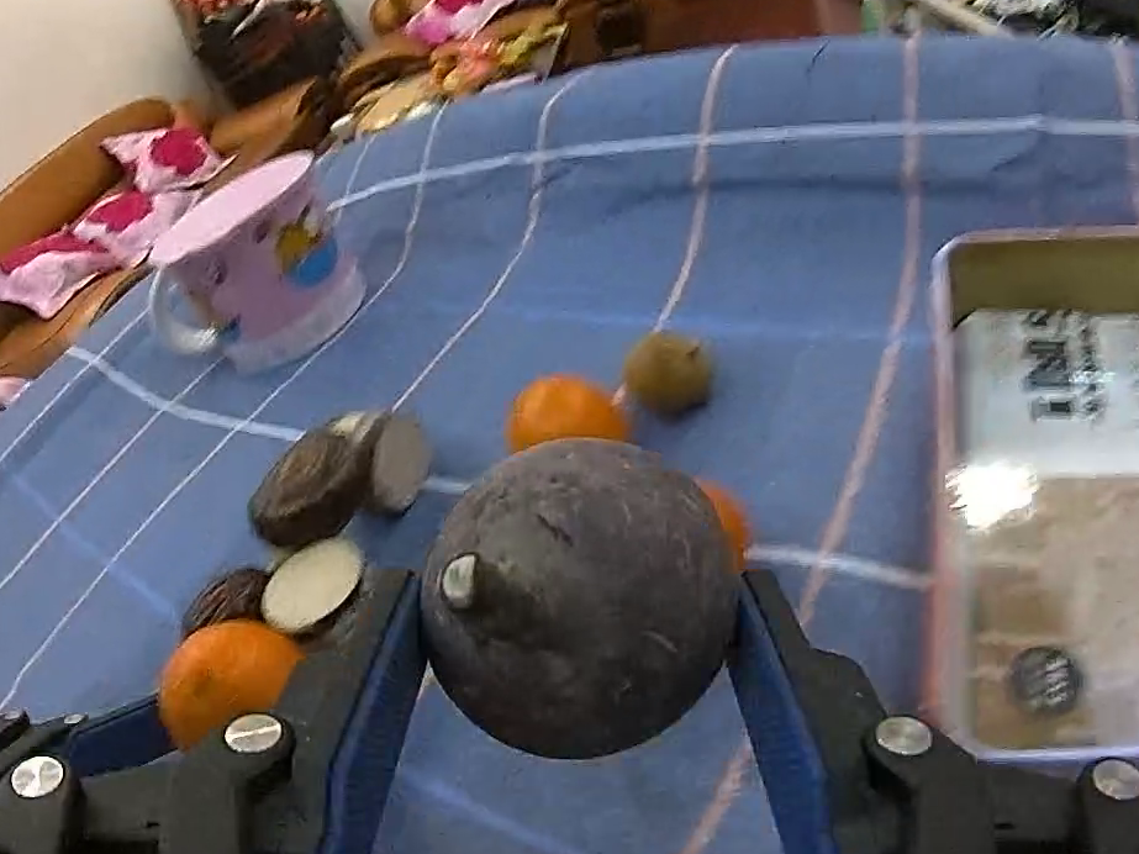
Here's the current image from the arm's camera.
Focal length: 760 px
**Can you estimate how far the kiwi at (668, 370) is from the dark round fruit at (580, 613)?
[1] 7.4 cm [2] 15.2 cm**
2

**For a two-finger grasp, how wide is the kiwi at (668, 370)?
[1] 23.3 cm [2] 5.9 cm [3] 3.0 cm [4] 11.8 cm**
3

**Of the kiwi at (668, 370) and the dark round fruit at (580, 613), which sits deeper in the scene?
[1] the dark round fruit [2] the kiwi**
2

